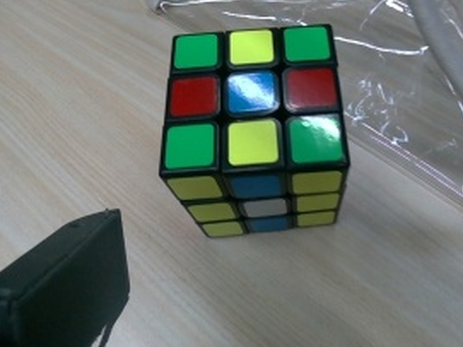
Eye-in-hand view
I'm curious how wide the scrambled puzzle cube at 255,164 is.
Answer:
It measures about 5.4 cm.
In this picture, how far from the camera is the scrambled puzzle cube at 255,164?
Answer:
Looks like 10.9 cm.
